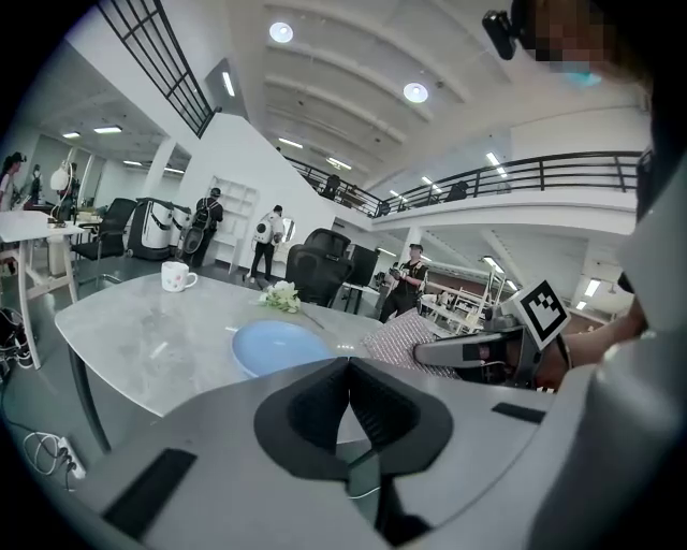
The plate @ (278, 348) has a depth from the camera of 0.41 meters.
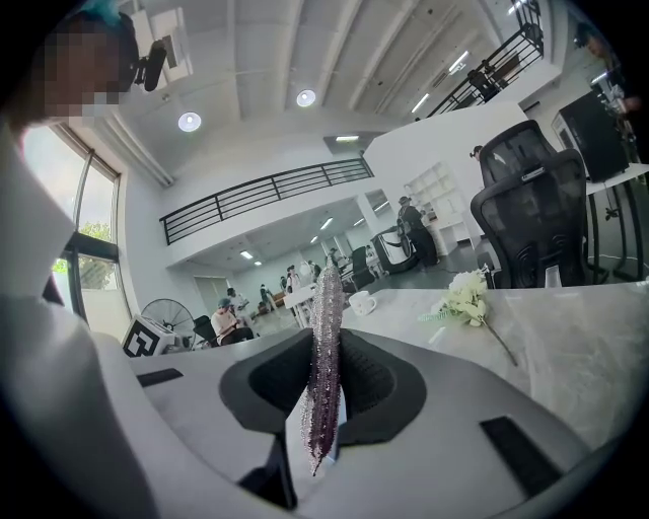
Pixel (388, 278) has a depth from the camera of 3.53 meters.
